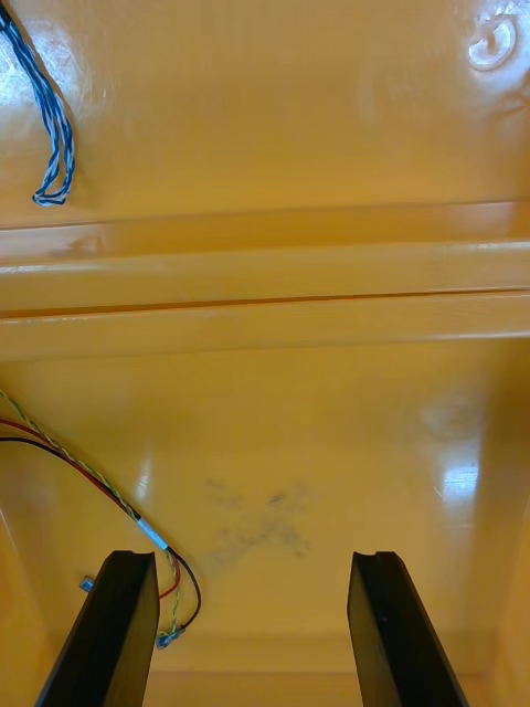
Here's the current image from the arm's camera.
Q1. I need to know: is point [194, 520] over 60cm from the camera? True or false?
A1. False

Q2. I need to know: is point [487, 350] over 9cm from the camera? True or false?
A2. True

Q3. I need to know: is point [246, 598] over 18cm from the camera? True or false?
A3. True

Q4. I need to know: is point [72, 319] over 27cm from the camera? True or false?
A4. False

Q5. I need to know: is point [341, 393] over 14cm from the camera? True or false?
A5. True

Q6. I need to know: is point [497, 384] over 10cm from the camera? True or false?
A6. True

